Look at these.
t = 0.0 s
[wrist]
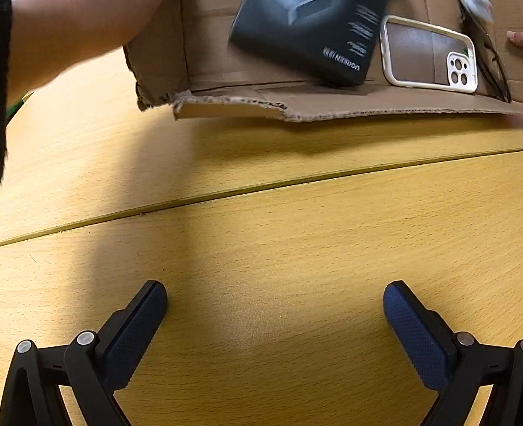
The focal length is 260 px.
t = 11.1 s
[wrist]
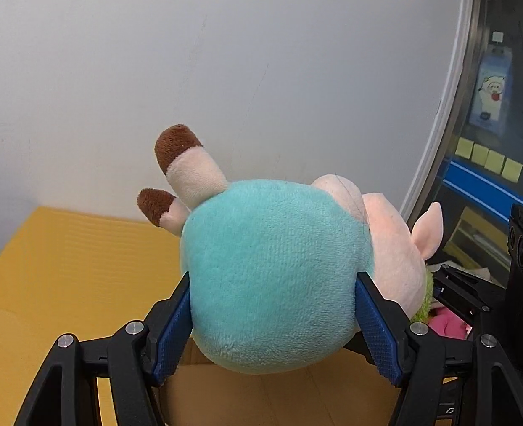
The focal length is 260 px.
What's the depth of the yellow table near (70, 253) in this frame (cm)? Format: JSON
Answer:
{"result_cm": 46.6}
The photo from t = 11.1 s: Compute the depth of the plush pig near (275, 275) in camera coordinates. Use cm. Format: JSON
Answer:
{"result_cm": 9.7}
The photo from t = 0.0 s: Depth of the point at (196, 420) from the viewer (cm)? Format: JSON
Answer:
{"result_cm": 7.5}
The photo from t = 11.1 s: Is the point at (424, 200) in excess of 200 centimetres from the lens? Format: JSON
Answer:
{"result": false}
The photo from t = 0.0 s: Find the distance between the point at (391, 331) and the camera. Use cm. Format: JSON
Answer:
{"result_cm": 9.1}
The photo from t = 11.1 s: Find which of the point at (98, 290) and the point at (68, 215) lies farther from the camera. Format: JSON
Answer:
{"result": "point at (68, 215)"}
